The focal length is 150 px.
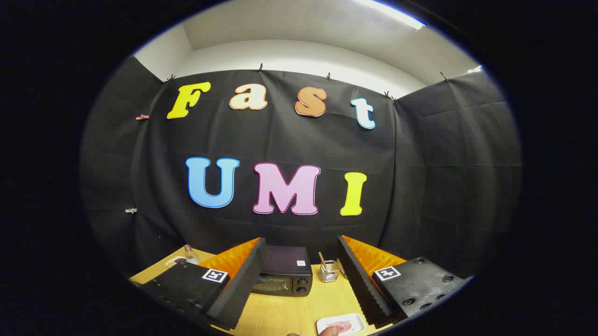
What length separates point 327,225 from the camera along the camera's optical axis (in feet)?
2.788

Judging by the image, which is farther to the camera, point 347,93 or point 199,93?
point 347,93

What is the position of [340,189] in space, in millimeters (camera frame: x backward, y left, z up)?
(-867, -216, -101)

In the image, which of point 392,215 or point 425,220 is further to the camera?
point 392,215

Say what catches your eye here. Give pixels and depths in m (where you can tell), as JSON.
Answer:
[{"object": "bench", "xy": [280, 312]}, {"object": "shut toaster oven", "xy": [283, 275], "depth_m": 0.386}]

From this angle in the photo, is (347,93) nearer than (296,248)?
No

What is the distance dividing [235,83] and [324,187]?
3.047 feet

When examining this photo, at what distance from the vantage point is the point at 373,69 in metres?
0.979

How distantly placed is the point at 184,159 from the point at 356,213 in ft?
3.600

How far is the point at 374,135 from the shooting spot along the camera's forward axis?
93.1cm

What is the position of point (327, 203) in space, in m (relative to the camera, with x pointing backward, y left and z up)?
(-0.850, -0.135, -0.193)

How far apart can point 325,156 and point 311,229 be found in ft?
1.592

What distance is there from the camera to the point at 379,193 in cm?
92.9

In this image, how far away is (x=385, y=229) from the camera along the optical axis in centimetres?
94.7

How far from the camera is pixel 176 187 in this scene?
667mm

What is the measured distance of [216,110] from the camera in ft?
2.336

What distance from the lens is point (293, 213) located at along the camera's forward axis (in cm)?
81.1

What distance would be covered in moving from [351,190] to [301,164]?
0.349 metres
